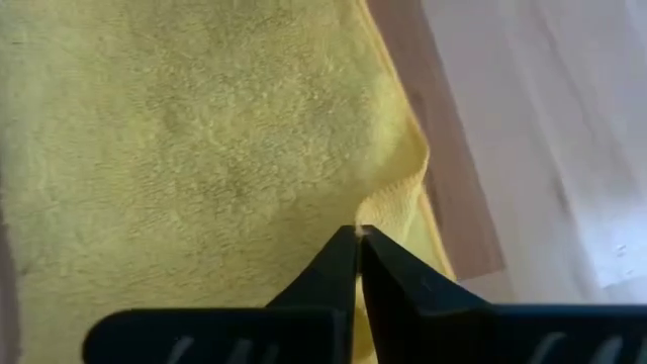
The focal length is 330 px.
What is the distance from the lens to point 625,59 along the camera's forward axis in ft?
0.59

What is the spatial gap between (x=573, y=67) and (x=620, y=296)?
116 mm

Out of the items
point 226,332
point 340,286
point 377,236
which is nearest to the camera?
point 226,332

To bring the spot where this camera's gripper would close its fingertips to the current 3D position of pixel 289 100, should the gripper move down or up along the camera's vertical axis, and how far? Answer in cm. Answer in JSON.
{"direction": "up", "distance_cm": 5.3}

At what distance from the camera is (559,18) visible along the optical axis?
179 mm

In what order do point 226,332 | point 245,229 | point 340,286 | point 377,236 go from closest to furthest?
1. point 226,332
2. point 340,286
3. point 377,236
4. point 245,229

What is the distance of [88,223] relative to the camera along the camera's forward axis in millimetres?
115

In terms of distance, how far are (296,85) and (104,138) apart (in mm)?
77

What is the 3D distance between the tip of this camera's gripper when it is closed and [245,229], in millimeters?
44

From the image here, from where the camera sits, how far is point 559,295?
141 millimetres

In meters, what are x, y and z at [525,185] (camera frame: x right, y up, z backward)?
(0.091, -0.001, -0.150)

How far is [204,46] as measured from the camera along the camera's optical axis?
135 millimetres

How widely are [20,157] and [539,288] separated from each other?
0.21 meters

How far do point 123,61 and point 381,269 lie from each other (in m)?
0.13

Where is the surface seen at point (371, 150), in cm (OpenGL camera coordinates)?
(1.8, 1.4, -13.8)

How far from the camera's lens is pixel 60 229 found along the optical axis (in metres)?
0.11

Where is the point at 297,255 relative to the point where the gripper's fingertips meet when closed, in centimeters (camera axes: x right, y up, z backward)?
(-2.2, -0.9, -1.5)

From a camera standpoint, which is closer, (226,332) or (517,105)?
(226,332)

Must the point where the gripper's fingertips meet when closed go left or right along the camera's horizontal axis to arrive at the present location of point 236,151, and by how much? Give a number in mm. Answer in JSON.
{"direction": "left", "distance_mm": 47}

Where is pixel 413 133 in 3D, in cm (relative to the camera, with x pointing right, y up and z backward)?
(3.8, 2.2, -14.5)

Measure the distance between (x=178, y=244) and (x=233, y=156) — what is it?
0.125 ft

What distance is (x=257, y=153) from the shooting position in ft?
0.43

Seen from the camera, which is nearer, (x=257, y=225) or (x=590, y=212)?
(x=257, y=225)

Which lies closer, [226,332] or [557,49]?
[226,332]

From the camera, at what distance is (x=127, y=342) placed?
3.5 cm

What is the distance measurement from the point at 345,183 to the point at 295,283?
2.81 inches

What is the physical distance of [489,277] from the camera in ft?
0.45
